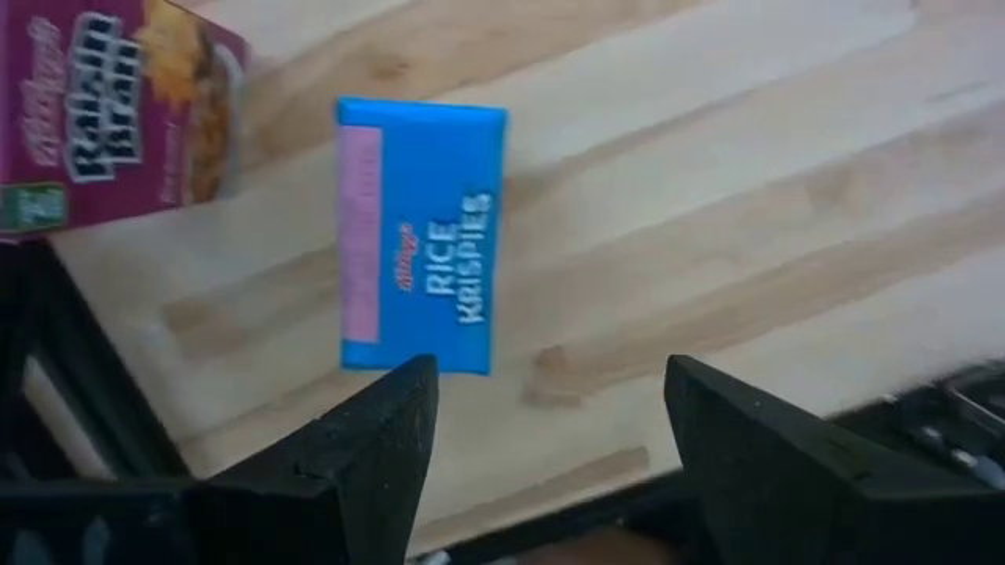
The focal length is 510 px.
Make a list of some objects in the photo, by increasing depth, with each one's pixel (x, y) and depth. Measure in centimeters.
- blue cereal box: [421, 184]; 12.1 cm
- purple cereal box: [110, 110]; 15.0 cm

